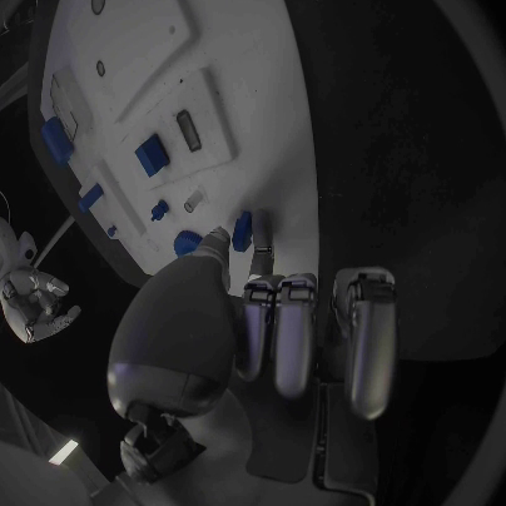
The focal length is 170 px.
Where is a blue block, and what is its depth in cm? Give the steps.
Position in the image: (152, 154)
Endpoints: (145, 142), (160, 168)
Apparent span = √((160 - 145)² + (168 - 142)²) = 30 px
Real span ≈ 2.1 cm
Distance from the camera = focal length · real span / apparent span = 170 · 2.1 / 30 = 11.9 cm
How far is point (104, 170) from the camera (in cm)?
17.9
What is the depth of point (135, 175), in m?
0.161
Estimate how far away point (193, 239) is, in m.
0.191
